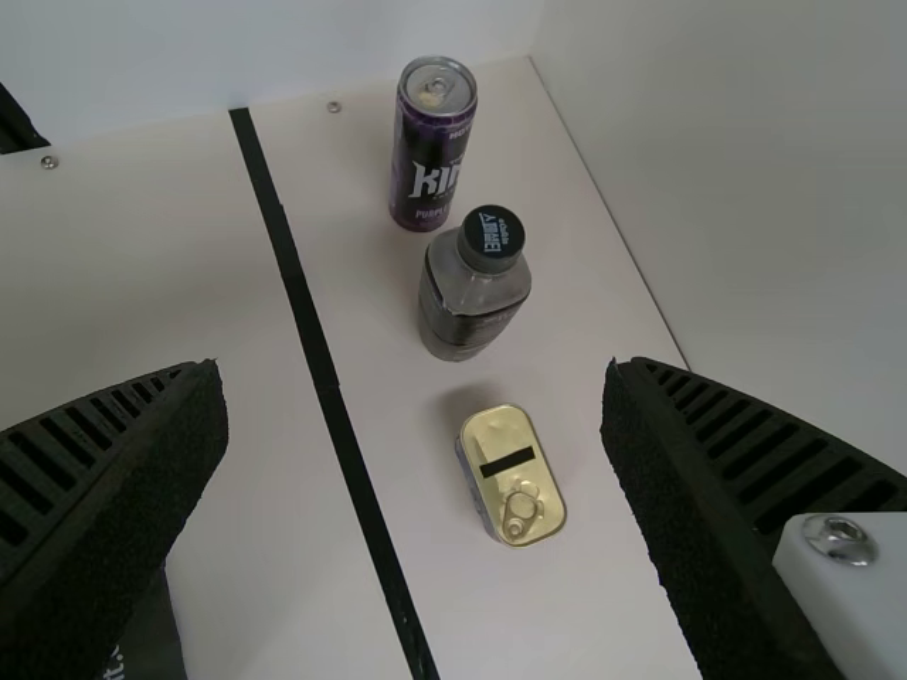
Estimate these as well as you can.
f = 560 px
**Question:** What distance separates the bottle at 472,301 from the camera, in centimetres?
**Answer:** Looks like 36.4 centimetres.

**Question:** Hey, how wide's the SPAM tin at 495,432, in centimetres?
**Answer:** Approximately 5.9 centimetres.

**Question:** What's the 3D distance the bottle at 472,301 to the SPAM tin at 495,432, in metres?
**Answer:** Looks like 0.110 metres.

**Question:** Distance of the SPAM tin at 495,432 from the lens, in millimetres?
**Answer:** About 416 millimetres from the camera.

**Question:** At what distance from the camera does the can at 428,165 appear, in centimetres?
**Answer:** The can at 428,165 sits about 42.1 centimetres away.

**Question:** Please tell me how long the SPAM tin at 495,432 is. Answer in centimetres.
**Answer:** Approximately 9.9 centimetres.

